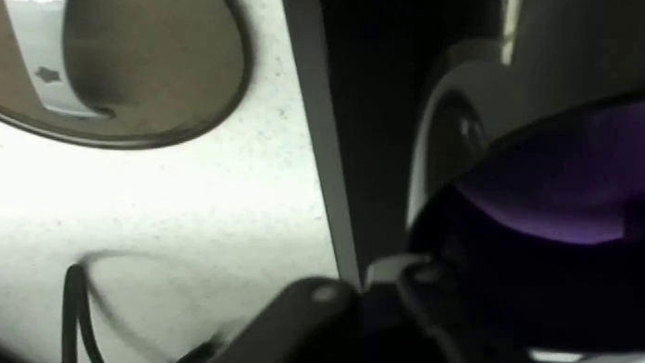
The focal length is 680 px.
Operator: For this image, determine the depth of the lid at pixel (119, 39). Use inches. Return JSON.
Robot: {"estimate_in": 9}
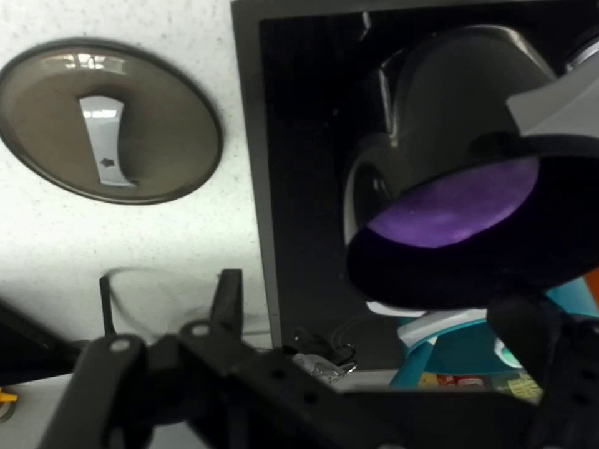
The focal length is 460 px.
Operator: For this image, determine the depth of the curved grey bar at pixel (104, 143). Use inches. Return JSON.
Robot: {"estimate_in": 9}
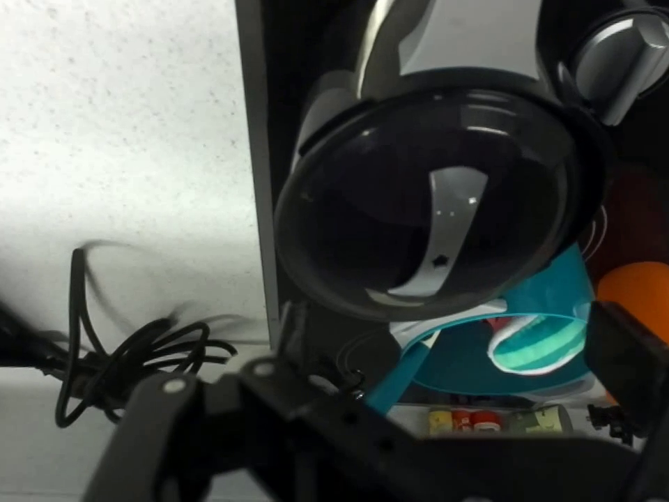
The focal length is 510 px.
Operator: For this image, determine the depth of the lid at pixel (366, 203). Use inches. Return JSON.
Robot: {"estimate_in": 6}
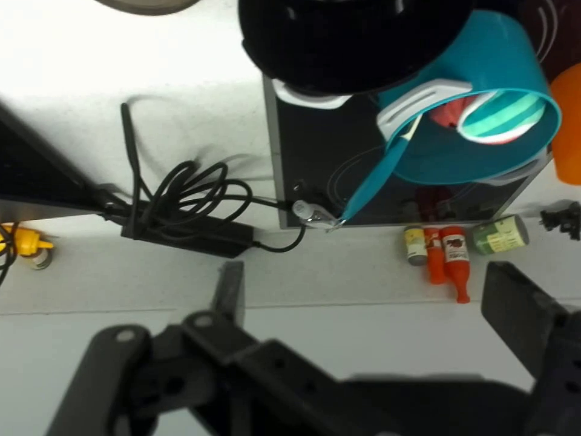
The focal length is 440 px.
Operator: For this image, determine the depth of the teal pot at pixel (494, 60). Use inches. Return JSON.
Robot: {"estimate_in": 11}
